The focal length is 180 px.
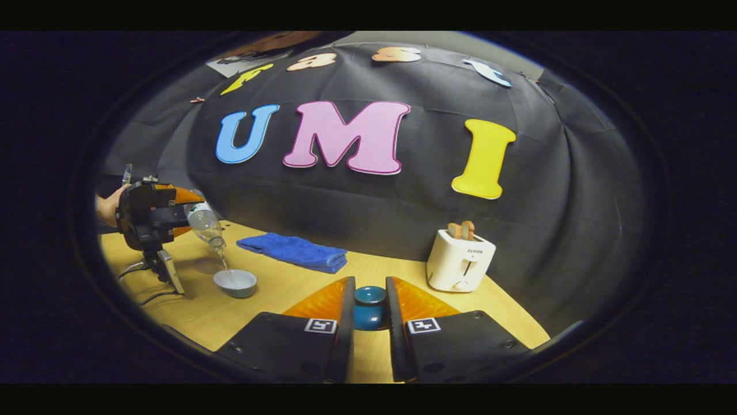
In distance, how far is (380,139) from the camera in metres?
0.438

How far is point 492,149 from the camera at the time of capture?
38.3 centimetres

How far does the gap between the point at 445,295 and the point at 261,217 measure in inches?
26.55

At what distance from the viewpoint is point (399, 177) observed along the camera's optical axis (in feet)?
1.532

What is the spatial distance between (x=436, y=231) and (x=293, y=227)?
469 millimetres

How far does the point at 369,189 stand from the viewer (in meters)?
0.491

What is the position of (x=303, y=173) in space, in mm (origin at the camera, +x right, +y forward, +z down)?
(-206, 499, -169)

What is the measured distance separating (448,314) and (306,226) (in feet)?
1.800

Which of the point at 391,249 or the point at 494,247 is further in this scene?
the point at 391,249

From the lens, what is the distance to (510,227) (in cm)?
44.1

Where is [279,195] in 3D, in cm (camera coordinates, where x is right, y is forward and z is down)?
(-30.7, 53.6, -10.0)

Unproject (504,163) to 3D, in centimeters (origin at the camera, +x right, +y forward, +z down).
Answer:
(43.7, 38.8, -21.0)

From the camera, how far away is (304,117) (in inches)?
17.13

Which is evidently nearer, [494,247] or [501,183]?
[494,247]

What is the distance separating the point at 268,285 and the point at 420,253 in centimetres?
44.3

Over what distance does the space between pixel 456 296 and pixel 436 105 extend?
0.605 meters

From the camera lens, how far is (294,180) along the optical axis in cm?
51.0

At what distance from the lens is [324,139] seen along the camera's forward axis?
45.5cm

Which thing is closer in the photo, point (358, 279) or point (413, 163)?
point (358, 279)

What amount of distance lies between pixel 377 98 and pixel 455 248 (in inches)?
20.47

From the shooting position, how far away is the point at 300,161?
48.5cm
